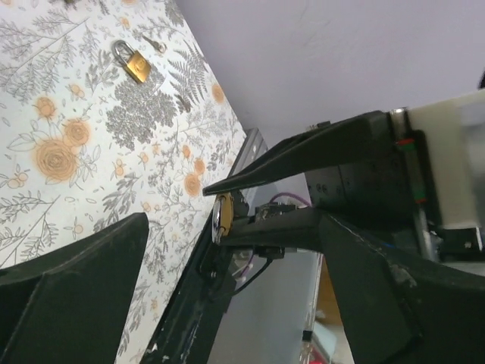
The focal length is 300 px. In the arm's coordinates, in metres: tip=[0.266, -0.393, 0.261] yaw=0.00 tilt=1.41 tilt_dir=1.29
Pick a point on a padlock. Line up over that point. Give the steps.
Padlock: pixel (137, 66)
Going straight down, the gripper lands at: (10, 254)
Error right in the image ≈ 0.080 m
Error up in the image ≈ 0.266 m
Image right, in the arm's axes = (cos(yaw), sin(yaw)) = (cos(0.00), sin(0.00)) = (1.000, 0.000)
Image up, in the arm's axes = (-sin(yaw), cos(yaw)) = (0.000, 1.000)
Move = error right · image right + error up · image up = 0.080 · (1.000, 0.000) + 0.266 · (0.000, 1.000) = (0.080, 0.266) m
Goal = tip + move = (0.266, -0.393) + (0.080, 0.266) = (0.346, -0.127) m
Distance to move = √(0.080² + 0.266²) = 0.278 m
Lined up already (within 0.02 m)? 0.278 ≥ 0.02, so no
